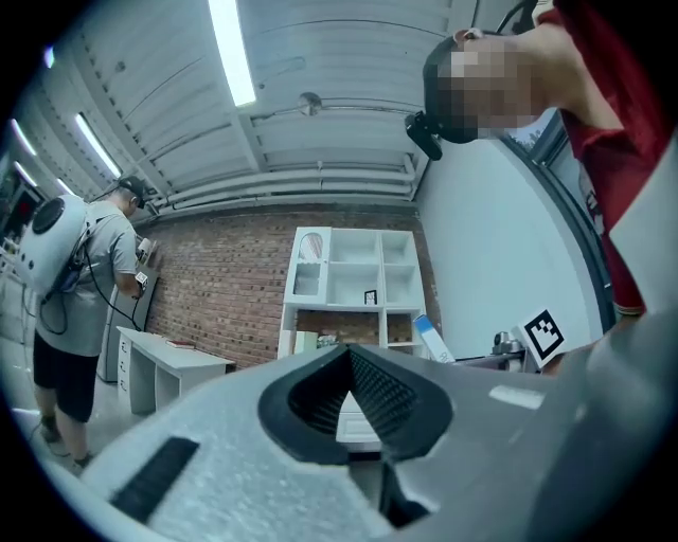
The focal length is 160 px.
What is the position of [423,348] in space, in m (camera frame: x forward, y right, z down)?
(1.003, 0.570, 0.566)

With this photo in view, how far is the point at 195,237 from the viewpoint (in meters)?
1.769

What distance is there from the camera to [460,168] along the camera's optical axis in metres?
1.044

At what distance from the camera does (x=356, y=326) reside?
1.332 metres

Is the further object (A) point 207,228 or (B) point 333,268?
(A) point 207,228

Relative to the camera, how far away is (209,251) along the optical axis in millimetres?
1669

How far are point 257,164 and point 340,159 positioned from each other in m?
0.986

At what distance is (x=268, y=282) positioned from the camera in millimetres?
1501

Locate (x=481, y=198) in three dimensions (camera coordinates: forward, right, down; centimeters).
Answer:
(87.7, 98.8, -50.8)

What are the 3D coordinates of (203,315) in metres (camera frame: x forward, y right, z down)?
(1.347, -1.470, 0.494)

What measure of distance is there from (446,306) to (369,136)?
1935 millimetres

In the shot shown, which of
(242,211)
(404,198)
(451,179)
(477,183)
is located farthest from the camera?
(242,211)

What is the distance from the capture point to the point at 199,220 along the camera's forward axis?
1.900m

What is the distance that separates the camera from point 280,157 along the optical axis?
168.4 centimetres

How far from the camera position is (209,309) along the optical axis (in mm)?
1378

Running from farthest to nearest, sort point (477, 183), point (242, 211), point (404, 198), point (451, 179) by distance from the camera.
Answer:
1. point (242, 211)
2. point (404, 198)
3. point (451, 179)
4. point (477, 183)

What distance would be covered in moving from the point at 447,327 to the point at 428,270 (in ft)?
1.967

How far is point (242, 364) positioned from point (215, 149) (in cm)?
252.8

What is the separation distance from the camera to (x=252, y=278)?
4.968ft

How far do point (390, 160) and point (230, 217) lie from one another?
222.1cm

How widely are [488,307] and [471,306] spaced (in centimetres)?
16.7

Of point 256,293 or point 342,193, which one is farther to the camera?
point 342,193

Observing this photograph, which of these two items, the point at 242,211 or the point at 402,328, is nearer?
the point at 402,328
